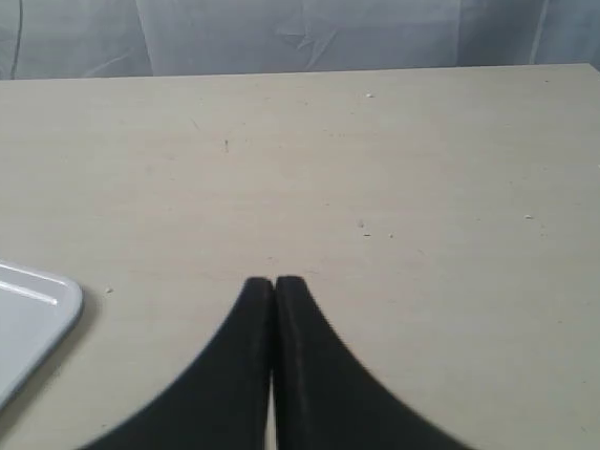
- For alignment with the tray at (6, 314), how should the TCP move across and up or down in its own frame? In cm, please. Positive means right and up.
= (-17.9, -13.7)
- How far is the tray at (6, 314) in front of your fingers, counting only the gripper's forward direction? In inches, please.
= 7.7
